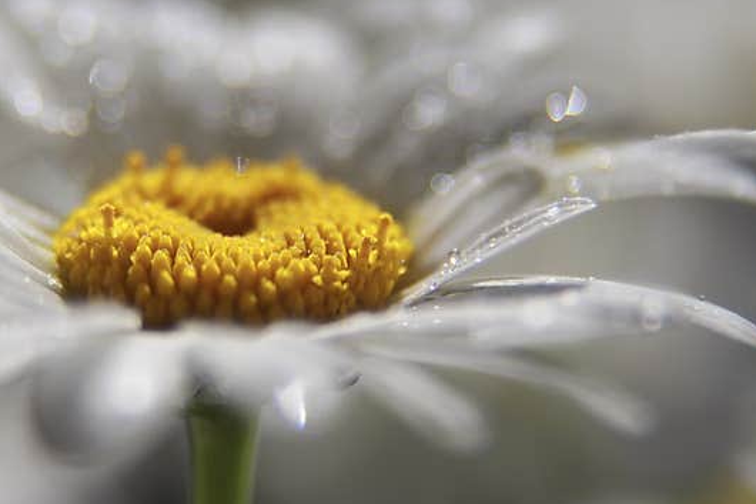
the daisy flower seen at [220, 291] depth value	115 millimeters
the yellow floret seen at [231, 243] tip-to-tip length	20 millimeters
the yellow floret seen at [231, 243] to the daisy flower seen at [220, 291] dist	5 millimeters
